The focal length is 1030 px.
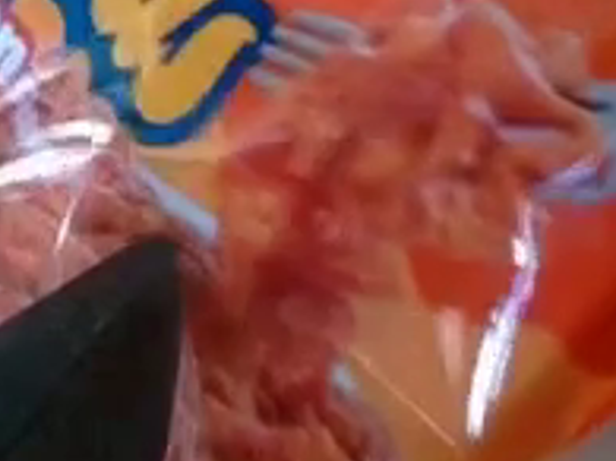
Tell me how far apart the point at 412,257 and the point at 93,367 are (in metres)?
0.03

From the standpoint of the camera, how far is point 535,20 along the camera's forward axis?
8.5 cm

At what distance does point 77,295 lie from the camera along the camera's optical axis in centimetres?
8.8

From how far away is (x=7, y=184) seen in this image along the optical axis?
11.9 centimetres

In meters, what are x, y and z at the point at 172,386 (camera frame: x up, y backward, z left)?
(-0.014, -0.097, 0.012)

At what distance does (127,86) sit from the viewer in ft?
0.36

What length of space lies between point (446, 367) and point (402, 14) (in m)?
0.03

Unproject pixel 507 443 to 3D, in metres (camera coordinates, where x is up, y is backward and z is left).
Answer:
(-0.018, -0.089, -0.017)

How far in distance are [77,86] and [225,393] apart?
38mm

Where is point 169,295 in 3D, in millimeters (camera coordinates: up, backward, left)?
(-6, -94, 12)

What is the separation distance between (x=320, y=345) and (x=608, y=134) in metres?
0.03

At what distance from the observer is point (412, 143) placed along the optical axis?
9.1 centimetres

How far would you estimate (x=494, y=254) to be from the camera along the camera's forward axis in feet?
0.29

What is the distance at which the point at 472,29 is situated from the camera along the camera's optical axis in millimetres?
88

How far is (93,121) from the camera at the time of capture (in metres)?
0.11

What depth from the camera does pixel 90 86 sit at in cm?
11.2

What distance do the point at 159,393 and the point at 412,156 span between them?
3.0cm
